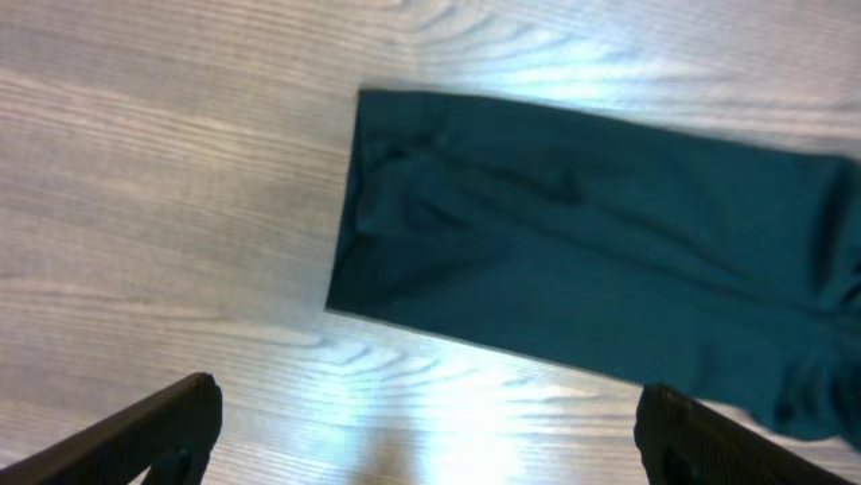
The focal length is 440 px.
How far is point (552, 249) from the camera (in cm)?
36.1
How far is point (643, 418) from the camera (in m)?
0.093
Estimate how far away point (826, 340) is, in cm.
38.0
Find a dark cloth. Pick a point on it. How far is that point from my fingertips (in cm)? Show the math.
Where the fingertips would meet: pixel (427, 399), depth ≈ 9.5 cm
Dark cloth: pixel (616, 248), depth ≈ 36.1 cm
Ahead = object depth - fingertip depth = 36.1 - 9.5 = 26.6 cm
Right of the fingertips ≈ 15.4 cm
Down from the fingertips ≈ -3.0 cm
Straight-line distance = √(ahead² + right² + down²) = √(26.6² + 15.4² + (-3.0)²) = 30.9 cm
